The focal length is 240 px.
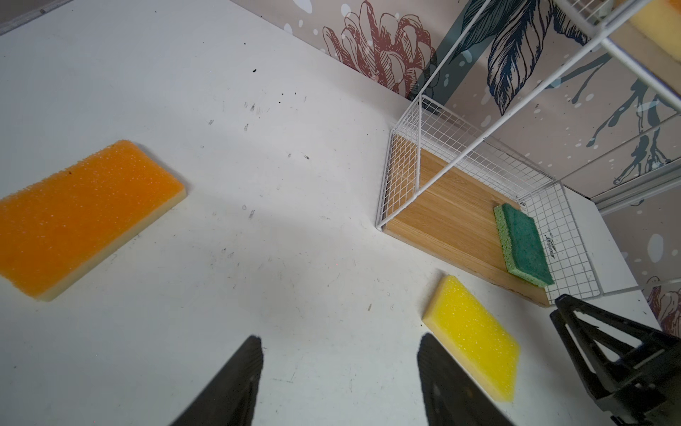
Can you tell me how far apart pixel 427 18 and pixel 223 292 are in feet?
1.74

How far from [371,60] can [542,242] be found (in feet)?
1.59

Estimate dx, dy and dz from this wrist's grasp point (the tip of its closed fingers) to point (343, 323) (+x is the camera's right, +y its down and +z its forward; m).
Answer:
(0.005, 0.059, 0.149)

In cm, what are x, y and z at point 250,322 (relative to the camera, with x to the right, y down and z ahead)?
(-7.9, 9.4, 21.1)

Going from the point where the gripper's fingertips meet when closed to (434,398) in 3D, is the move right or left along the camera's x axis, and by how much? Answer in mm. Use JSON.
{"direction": "right", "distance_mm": 33}

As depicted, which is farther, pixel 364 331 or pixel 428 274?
pixel 428 274

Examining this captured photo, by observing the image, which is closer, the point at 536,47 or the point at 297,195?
the point at 297,195

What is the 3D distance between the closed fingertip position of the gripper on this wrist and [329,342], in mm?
152

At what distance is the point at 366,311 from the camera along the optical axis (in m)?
0.26

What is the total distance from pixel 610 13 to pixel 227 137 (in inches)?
12.84

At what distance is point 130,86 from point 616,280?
90.9 cm

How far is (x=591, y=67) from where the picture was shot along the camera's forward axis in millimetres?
469

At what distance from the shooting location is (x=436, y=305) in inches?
10.95

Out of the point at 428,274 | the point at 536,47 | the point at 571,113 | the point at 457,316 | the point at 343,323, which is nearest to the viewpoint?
the point at 343,323

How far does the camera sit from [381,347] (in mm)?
247

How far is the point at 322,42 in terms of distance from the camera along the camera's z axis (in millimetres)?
486

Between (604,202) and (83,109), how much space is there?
1.10m

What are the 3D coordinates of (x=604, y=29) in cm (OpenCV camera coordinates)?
(14.3, -8.9, 12.8)

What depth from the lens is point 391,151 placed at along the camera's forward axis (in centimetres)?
39.3

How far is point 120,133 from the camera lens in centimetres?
24.2

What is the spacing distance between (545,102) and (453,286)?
0.50 m

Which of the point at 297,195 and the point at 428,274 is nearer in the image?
the point at 297,195

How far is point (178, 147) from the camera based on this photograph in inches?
10.24

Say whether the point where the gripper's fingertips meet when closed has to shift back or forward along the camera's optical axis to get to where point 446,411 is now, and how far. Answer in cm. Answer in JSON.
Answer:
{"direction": "back", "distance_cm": 2.0}

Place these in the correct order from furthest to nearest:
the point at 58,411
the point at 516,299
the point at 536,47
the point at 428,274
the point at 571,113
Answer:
1. the point at 571,113
2. the point at 536,47
3. the point at 516,299
4. the point at 428,274
5. the point at 58,411

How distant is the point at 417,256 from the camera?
0.32 metres

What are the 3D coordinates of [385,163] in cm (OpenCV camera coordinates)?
(7.4, -6.7, 38.4)
